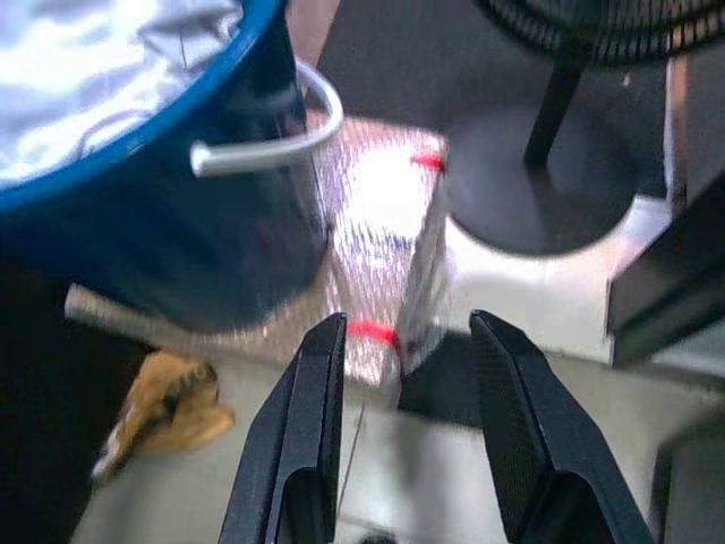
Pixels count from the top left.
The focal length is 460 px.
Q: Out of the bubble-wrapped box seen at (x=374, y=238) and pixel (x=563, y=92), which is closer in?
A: The closer one is the bubble-wrapped box seen at (x=374, y=238).
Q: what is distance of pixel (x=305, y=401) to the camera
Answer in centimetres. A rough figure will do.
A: Close to 8 cm.
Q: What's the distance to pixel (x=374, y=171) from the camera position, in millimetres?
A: Roughly 489 mm.
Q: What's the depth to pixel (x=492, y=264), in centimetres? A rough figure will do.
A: Somewhere near 69 cm.
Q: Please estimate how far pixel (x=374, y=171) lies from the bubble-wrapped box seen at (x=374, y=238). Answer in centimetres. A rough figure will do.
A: 8 cm
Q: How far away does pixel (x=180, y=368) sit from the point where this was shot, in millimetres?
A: 653 mm or so.
